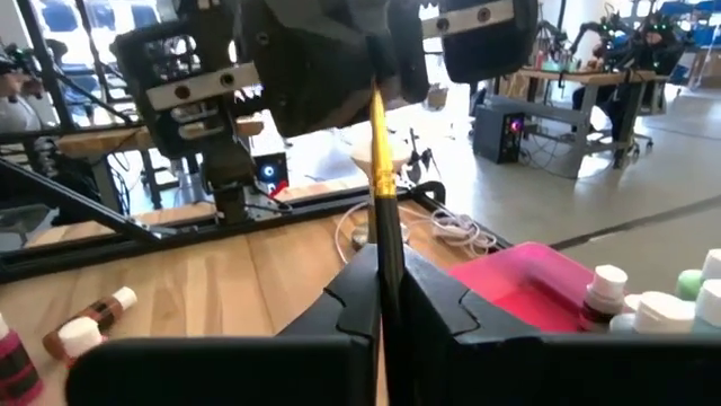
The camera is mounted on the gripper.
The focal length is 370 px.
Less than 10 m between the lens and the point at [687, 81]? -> Yes.
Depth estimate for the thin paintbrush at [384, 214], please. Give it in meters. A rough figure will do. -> Looks like 0.1 m.
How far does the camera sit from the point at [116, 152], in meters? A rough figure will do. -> Roughly 1.4 m from the viewpoint.
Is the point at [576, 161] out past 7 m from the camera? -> No.
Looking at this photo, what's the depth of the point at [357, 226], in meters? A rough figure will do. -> Depth: 0.7 m.
